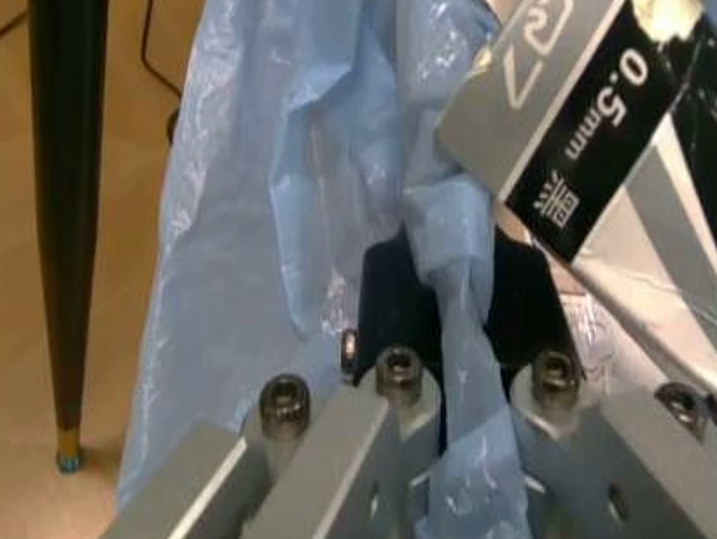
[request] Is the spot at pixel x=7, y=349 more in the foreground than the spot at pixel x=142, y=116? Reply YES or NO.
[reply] YES
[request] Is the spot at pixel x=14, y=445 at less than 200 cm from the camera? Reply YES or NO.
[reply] YES
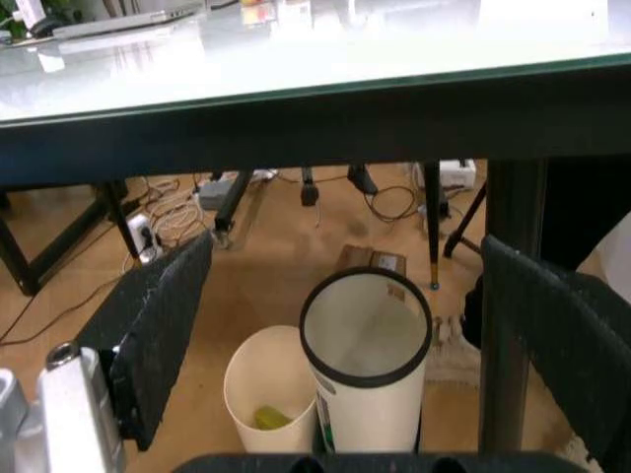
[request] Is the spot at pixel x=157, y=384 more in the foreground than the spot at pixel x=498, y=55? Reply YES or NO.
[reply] YES
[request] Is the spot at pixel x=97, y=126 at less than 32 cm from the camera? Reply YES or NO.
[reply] YES
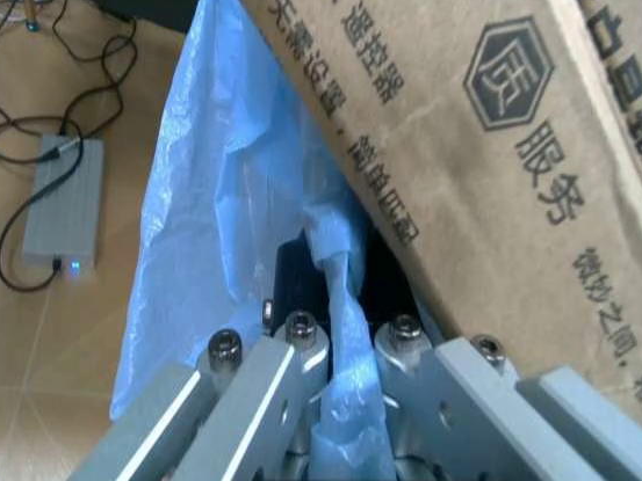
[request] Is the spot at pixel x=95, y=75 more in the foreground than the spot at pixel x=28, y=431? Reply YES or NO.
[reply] NO
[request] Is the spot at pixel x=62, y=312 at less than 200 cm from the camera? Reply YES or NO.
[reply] YES
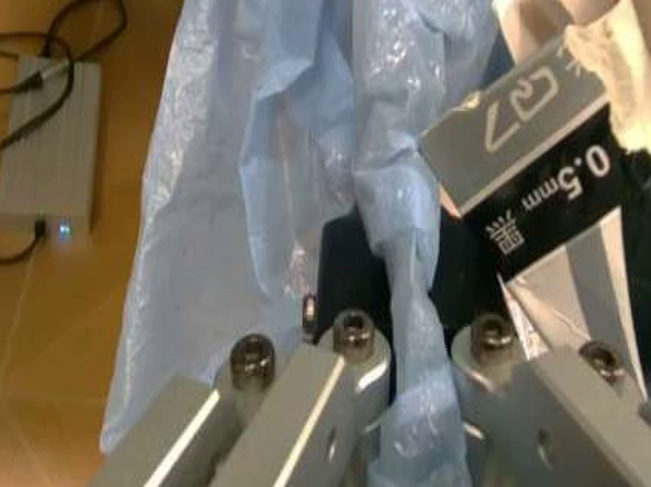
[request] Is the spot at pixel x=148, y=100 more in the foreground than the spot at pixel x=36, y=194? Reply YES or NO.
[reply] NO
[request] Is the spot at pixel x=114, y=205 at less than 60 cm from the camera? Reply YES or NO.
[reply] NO
